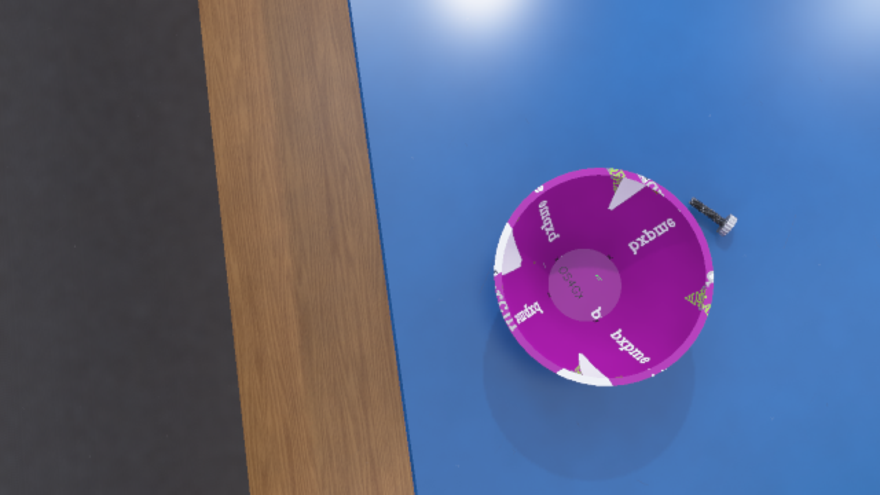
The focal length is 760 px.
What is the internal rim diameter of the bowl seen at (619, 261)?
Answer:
roughly 0.114 metres
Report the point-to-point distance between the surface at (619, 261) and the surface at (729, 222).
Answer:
roughly 0.072 metres
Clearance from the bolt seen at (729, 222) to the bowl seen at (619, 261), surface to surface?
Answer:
roughly 0.043 metres
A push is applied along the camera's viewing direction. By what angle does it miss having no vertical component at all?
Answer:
roughly 81°
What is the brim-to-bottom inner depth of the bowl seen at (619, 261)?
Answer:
roughly 0.056 metres
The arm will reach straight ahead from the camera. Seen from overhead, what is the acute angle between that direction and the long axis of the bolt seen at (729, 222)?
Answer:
roughly 53°
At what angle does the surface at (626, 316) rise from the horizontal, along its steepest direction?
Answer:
roughly 51°
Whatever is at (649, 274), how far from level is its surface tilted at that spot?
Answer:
roughly 53°
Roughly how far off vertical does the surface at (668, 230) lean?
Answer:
roughly 26°
